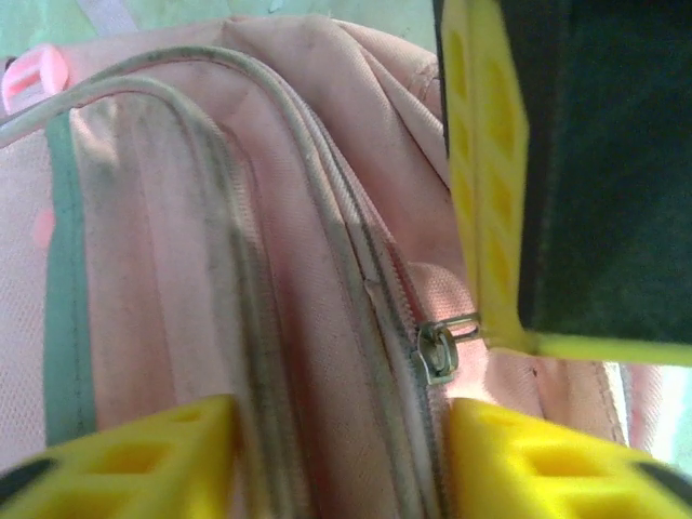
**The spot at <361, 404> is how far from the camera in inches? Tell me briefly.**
Roughly 3.6 inches.

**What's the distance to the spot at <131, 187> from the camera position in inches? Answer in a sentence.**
The spot at <131, 187> sits about 4.9 inches away.

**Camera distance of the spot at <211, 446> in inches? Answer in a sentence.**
The spot at <211, 446> sits about 3.0 inches away.

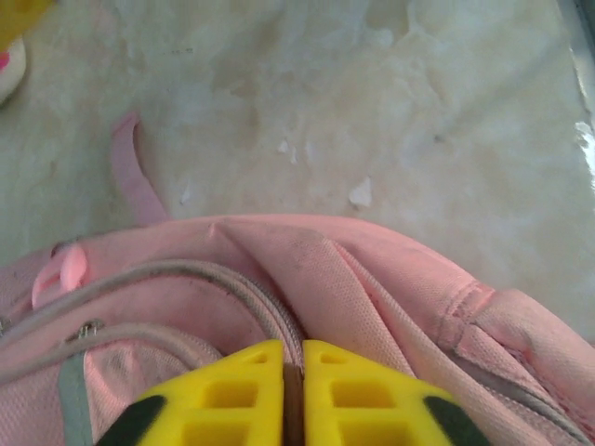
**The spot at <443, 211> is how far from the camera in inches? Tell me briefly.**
Roughly 6.7 inches.

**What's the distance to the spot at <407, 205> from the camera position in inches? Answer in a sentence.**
The spot at <407, 205> sits about 7.0 inches away.

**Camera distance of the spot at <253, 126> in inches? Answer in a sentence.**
The spot at <253, 126> sits about 8.9 inches away.

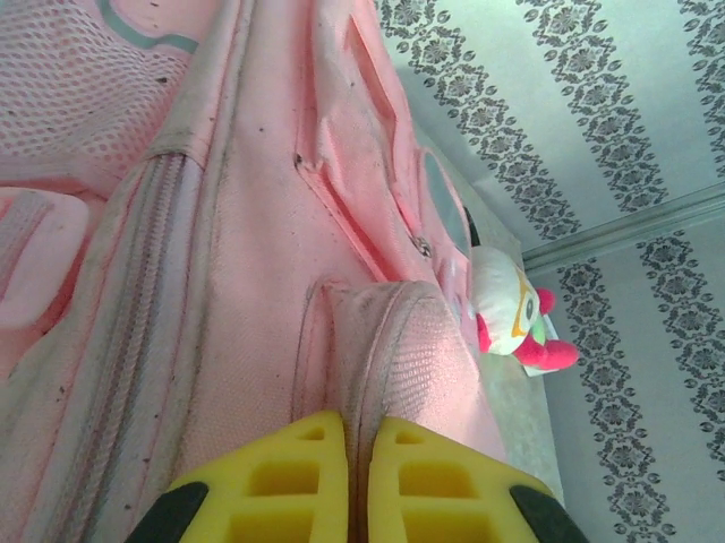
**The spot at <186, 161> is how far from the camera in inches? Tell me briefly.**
Roughly 4.5 inches.

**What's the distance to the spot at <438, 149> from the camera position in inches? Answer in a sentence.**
The spot at <438, 149> sits about 24.9 inches away.

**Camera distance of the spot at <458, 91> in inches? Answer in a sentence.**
The spot at <458, 91> sits about 22.6 inches away.

